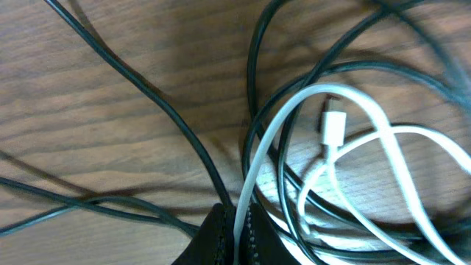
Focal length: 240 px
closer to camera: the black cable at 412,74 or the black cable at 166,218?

the black cable at 412,74

